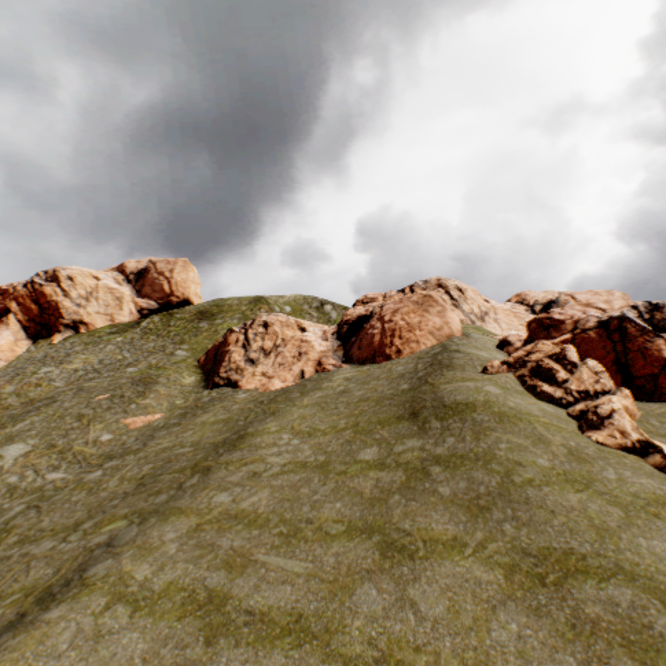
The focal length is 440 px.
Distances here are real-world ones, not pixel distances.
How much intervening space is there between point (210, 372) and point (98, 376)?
12463 millimetres

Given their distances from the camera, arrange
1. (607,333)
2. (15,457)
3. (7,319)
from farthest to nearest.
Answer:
(7,319)
(15,457)
(607,333)

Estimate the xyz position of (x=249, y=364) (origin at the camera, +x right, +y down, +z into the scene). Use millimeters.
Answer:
(-6858, 2574, 37630)

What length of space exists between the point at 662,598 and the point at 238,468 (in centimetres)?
1389

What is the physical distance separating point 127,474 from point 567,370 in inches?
833

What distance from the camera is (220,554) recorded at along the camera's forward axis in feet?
42.1

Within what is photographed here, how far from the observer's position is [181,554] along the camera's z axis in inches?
516

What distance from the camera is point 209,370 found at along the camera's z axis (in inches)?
1579

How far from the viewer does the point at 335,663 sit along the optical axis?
8.87 meters

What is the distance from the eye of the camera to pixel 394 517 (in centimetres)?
1290

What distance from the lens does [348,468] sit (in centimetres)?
1614

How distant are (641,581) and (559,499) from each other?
117 inches

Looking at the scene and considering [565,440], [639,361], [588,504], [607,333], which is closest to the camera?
[588,504]

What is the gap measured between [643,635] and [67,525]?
18.8m

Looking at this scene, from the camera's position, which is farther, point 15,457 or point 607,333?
point 15,457

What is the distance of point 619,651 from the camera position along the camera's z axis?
8133 millimetres

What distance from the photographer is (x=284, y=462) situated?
1787 cm

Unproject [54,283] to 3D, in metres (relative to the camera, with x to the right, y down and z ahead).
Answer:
(-38.38, -7.01, 63.76)

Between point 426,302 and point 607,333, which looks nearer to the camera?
point 607,333

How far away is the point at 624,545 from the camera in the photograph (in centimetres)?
1046

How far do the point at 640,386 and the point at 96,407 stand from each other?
35.3 m

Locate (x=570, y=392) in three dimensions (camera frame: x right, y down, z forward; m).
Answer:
(10.50, 2.60, 18.81)

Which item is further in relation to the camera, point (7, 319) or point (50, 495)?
point (7, 319)
